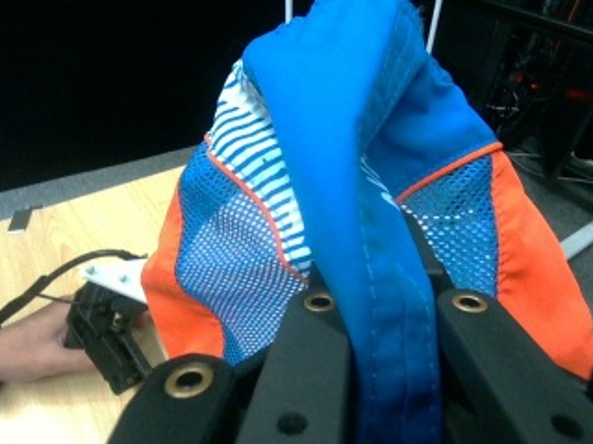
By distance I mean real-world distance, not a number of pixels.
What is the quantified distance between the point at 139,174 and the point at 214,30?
63.9 cm

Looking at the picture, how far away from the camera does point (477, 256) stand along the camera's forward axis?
11.3 centimetres

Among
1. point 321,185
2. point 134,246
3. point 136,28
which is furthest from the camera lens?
point 136,28

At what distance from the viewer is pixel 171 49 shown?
153.1cm

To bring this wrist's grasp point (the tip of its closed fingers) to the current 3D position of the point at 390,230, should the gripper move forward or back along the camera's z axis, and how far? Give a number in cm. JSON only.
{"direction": "back", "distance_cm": 2.7}

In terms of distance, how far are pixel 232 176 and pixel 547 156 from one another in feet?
6.906

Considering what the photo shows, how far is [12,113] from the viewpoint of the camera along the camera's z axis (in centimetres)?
140.8

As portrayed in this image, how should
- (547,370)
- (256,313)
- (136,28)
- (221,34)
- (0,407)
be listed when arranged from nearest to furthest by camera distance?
(547,370), (256,313), (0,407), (136,28), (221,34)

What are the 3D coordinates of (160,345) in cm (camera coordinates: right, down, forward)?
(-15.3, 14.0, 47.0)

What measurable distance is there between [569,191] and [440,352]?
6.839ft

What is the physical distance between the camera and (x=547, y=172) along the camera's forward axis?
1.802m

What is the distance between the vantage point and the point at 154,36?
1.481 metres

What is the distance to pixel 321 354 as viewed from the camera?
6.2 centimetres

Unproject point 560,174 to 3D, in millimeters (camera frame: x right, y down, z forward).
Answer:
(1249, -224, 1798)

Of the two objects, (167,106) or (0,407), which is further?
(167,106)

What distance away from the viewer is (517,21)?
0.976 meters

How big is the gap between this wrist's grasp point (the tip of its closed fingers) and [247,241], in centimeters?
3.2

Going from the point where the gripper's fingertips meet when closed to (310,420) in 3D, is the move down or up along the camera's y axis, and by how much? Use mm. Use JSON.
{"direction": "down", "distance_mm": 18}

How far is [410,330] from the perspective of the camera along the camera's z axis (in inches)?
2.72

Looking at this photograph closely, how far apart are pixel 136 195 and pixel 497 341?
2.243 feet

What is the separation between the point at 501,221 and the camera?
115mm

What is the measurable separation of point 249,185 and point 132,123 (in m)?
1.667

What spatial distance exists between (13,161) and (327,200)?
69.01 inches

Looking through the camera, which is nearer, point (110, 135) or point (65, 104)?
point (65, 104)

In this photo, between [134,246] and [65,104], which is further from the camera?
[65,104]

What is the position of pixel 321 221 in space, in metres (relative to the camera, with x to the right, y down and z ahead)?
(0.005, 0.000, 0.079)

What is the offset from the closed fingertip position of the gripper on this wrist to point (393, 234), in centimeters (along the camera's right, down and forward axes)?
(0.2, -0.4, -2.7)
